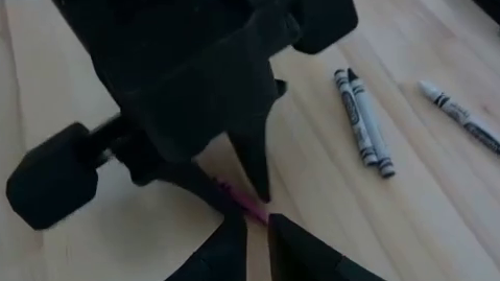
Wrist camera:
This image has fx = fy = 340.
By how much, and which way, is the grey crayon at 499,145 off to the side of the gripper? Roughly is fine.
Right 17 cm.
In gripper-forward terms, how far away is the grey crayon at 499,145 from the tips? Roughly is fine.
Approx. 12 cm.
